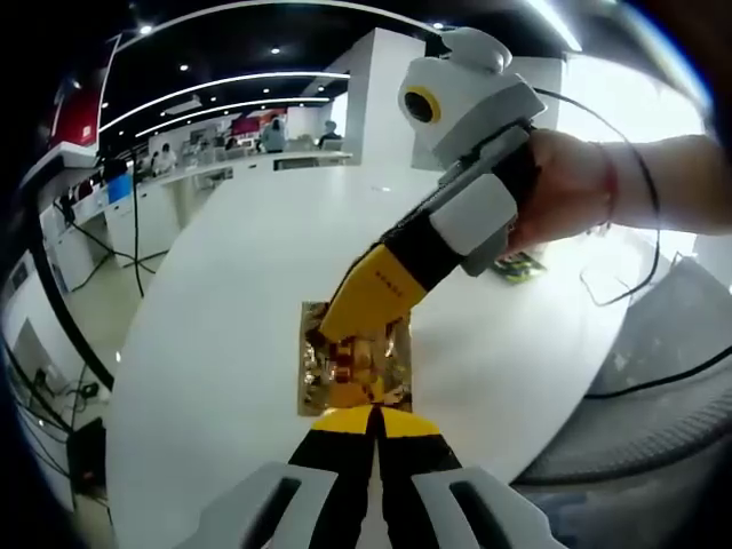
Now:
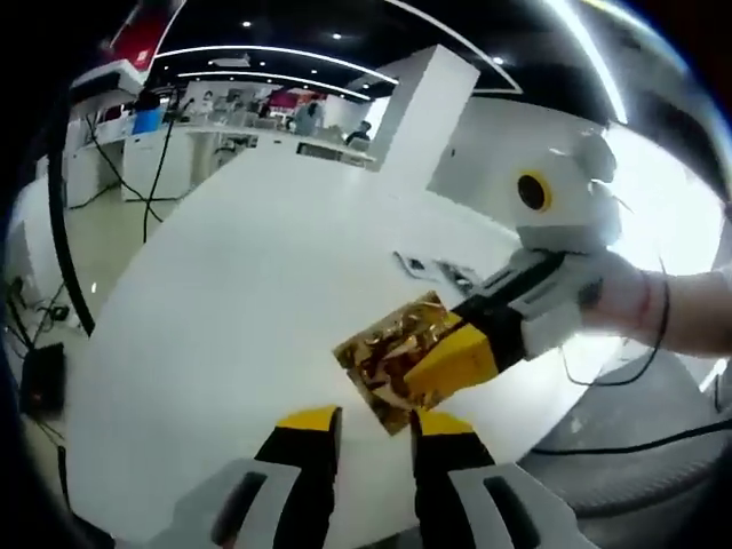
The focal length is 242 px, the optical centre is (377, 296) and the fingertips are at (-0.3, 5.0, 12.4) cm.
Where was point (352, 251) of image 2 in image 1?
[345, 246]
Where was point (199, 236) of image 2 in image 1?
[191, 277]
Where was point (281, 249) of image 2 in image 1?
[273, 266]
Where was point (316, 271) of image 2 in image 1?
[311, 277]
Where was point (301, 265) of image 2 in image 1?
[295, 275]
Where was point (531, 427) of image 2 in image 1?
[572, 376]
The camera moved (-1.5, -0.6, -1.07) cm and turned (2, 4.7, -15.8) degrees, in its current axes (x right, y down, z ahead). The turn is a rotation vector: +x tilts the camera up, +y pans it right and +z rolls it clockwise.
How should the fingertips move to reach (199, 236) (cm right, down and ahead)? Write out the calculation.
Match in image 1: (191, 277)
Lens distortion: large, but it mostly cancels out here
With the camera's turn undone = (191, 277) rotated by (-2, -4.7, 15.8) degrees = (171, 229)
Disparity in x = 171 - 199 = -28 px
Pixels from centre = 171 - 377 = -206 px
Depth = (focal length * move right - pixels from centre * move ahead) / disparity = (242 * (-1.5) - (-206) * (-1.07)) / (-28) = (-363 - 220.42) / (-28) = -583.42 / (-28) = 20.8 cm
Right of the camera ~ -19.7 cm
Down from the camera ~ -6.7 cm
Offset = (right, down, depth) - fingertips = (-19.7, -6.7, 20.8) - (-0.3, 5.0, 12.4) = (-19.4, -11.7, 8.4) cm
Would closing now pinch that exact spot? no
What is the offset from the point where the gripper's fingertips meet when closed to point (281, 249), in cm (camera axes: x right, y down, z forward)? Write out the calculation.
Match in image 1: (273, 266)
Lens distortion: small
With the camera's turn undone = (273, 266) rotated by (-2, -4.7, 15.8) degrees = (261, 243)
Disparity in x = 261 - 281 = -20 px
Pixels from centre = 261 - 377 = -116 px
Depth = (focal length * move right - pixels from centre * move ahead) / disparity = (242 * (-1.5) - (-116) * (-1.07)) / (-20) = (-363 - 124.12) / (-20) = -487.12 / (-20) = 24.4 cm
Right of the camera ~ -10.4 cm
Down from the camera ~ -5.1 cm
Offset = (right, down, depth) - fingertips = (-10.4, -5.1, 24.4) - (-0.3, 5.0, 12.4) = (-10.1, -10.1, 12.0) cm
Would closing now pinch that exact spot? no
